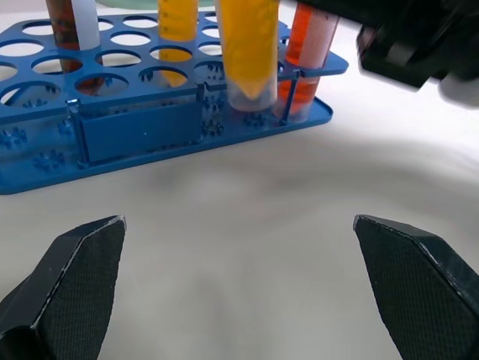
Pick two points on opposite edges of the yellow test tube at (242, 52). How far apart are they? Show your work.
True size ≈ 2.8 cm
Edge pixels: (223, 52), (276, 52)
Apparent size = 276 - 223 = 53 px
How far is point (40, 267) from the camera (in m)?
0.068
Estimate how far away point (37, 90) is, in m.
0.178
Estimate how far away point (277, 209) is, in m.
0.180
